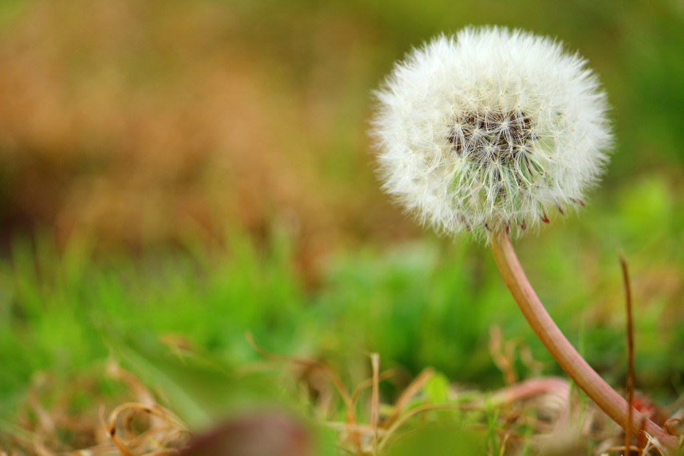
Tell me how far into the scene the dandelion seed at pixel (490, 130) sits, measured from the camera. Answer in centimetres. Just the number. 11.1
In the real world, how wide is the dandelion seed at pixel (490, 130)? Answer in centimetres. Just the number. 3.8
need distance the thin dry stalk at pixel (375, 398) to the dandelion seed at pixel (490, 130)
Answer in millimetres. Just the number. 57
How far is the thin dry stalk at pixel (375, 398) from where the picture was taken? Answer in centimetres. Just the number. 13.2
